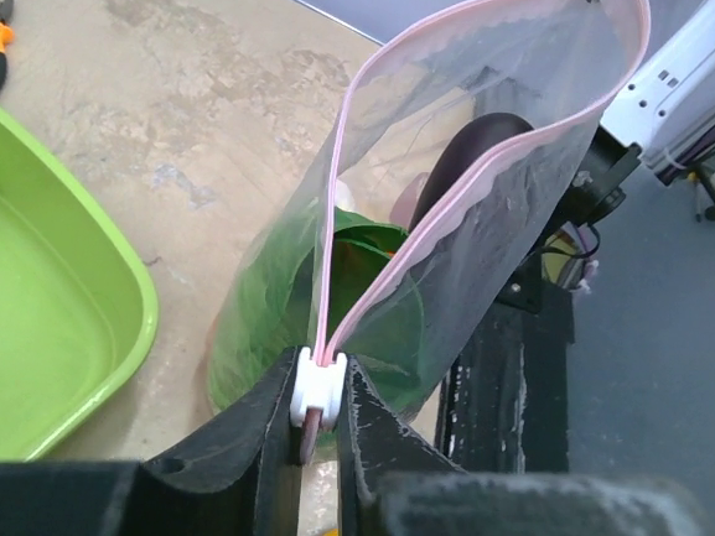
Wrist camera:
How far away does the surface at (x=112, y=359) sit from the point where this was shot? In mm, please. approx. 349 mm
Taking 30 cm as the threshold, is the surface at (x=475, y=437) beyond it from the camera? yes
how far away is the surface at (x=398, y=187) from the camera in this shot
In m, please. approx. 0.559 m
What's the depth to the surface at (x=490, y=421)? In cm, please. approx. 44.8 cm
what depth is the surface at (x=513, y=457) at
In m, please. approx. 0.437 m
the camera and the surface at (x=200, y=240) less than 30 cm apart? no
